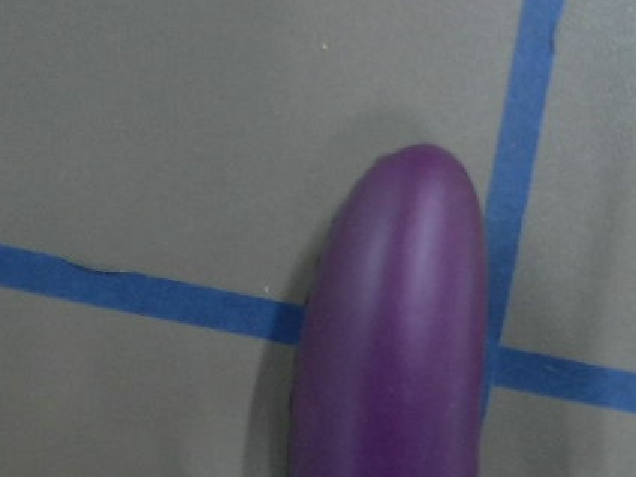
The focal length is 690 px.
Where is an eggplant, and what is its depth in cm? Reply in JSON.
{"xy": [386, 398], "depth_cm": 13.6}
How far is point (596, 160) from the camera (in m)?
0.170
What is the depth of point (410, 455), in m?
0.137
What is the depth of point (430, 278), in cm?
13.9
